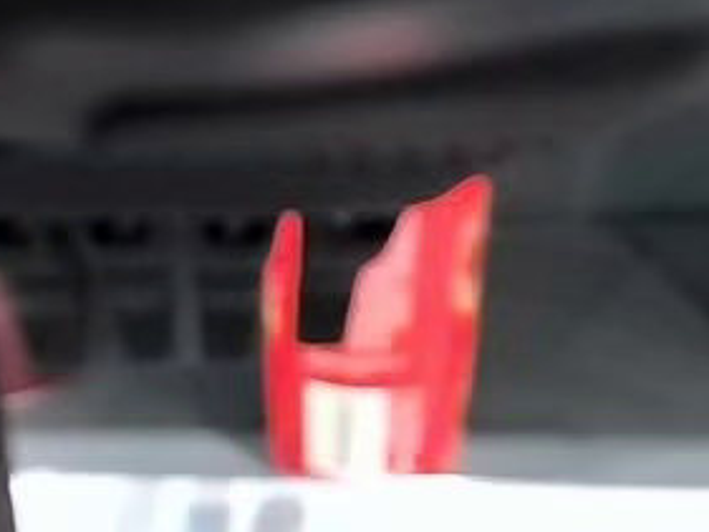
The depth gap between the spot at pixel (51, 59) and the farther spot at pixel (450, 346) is 17.8cm.
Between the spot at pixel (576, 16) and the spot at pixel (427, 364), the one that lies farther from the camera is the spot at pixel (427, 364).
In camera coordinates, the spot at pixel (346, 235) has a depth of 8.4cm.
